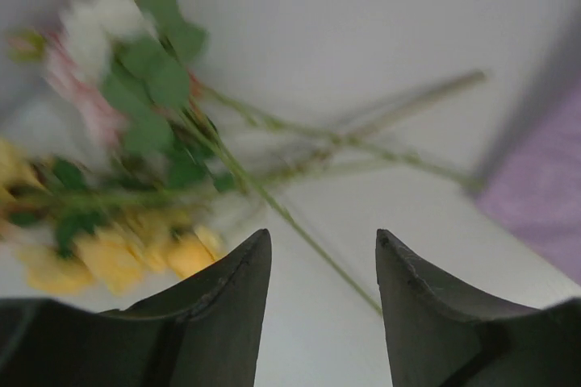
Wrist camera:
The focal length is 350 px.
Question: Does the left half of the photo contain less or more of the lilac paper located at (574, 193) than the right half? Answer in JSON.
Answer: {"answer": "less"}

Question: From the camera's perspective, should a hand pushing the yellow bloom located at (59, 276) sideways toward the gripper start on its right or left side? Answer in JSON.
Answer: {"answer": "left"}

Question: To retreat from the yellow bloom, should a gripper at the image's centre head right or left in the picture? Answer in JSON.
Answer: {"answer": "right"}

Question: To set a cup down as far from the lilac paper located at (574, 193) as possible, which side of the image should it go on, left or right? Answer in JSON.
Answer: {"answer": "left"}

